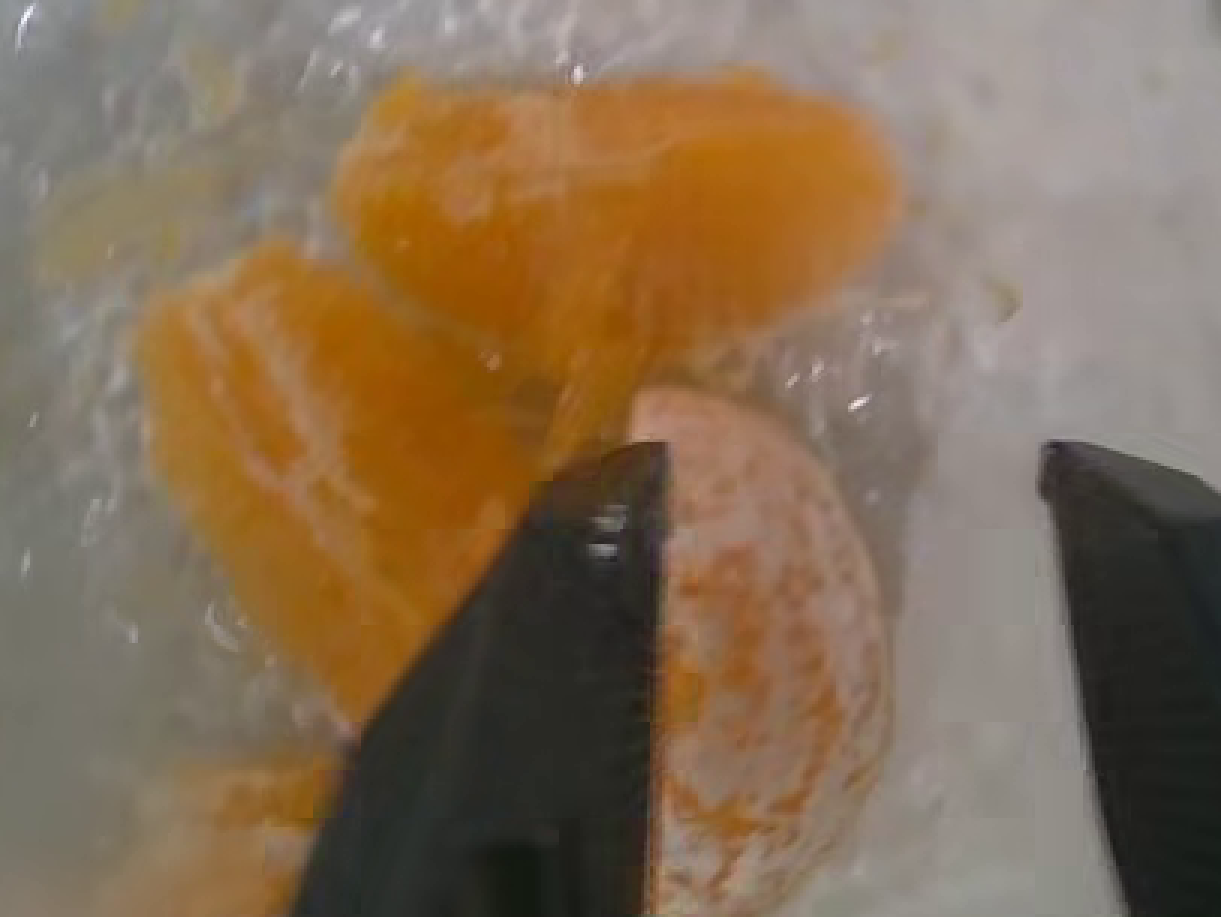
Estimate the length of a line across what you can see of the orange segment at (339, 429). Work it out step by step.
Real size ≈ 3.3 cm
Edges: (214, 555), (431, 338)
Apparent size = √((431 − 214)² + (555 − 338)²) = 307 px
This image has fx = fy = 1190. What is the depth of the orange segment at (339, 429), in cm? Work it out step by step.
Depth = focal length × real size / apparent size = 1190 × 3.3 / 307 = 12.8 cm
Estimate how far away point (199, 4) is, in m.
0.149
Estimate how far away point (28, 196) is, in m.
0.140
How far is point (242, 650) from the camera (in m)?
0.135
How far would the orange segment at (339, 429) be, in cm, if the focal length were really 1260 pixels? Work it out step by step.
Depth = focal length × real size / apparent size = 1260 × 3.3 / 307 = 13.5 cm
